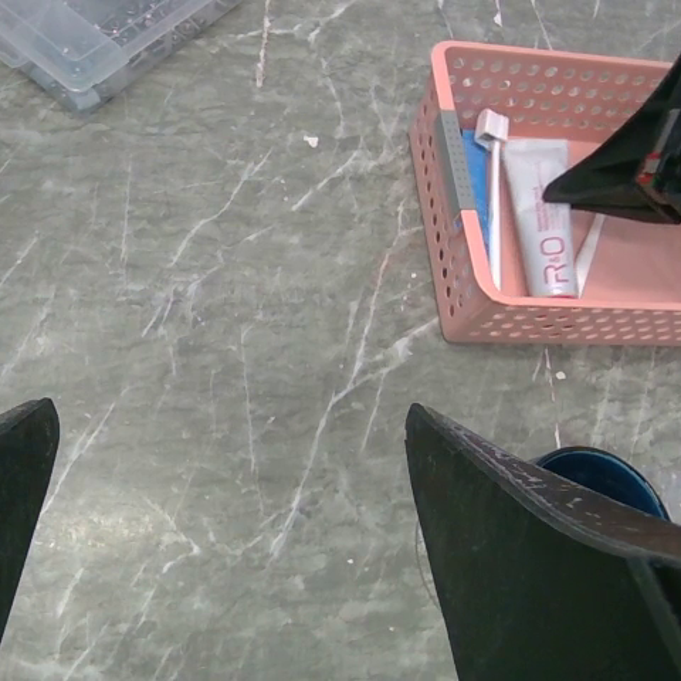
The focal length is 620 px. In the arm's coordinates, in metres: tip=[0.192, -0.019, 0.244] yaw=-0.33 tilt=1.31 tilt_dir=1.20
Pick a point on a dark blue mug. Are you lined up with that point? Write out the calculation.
Dark blue mug: pixel (588, 467)
Spot straight below the gripper: (175, 532)
Gap right in the image ≈ 0.219 m
Gap up in the image ≈ 0.031 m
Image right, in the arm's axes = (cos(yaw), sin(yaw)) = (cos(-0.33), sin(-0.33)) = (0.946, -0.324)
Image up, in the arm's axes = (-sin(yaw), cos(yaw)) = (0.324, 0.946)
Move = gap right × image right + gap up × image up = 0.219 × (0.946, -0.324) + 0.031 × (0.324, 0.946) = (0.217, -0.042) m
Goal = tip + move = (0.192, -0.019) + (0.217, -0.042) = (0.409, -0.061) m
Length of the move = √(0.217² + (-0.042)²) = 0.221 m
Lined up (within 0.02 m)? 0.221 ≥ 0.02, so no
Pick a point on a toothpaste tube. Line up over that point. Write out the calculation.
Toothpaste tube: pixel (536, 156)
Spot straight below the gripper: (175, 532)
Gap right in the image ≈ 0.265 m
Gap up in the image ≈ 0.289 m
Image right, in the arm's axes = (cos(yaw), sin(yaw)) = (cos(-0.33), sin(-0.33)) = (0.946, -0.324)
Image up, in the arm's axes = (-sin(yaw), cos(yaw)) = (0.324, 0.946)
Move = gap right × image right + gap up × image up = 0.265 × (0.946, -0.324) + 0.289 × (0.324, 0.946) = (0.344, 0.188) m
Goal = tip + move = (0.192, -0.019) + (0.344, 0.188) = (0.536, 0.169) m
Length of the move = √(0.344² + 0.188²) = 0.392 m
Lined up before the move (within 0.02 m)? 0.392 ≥ 0.02, so no
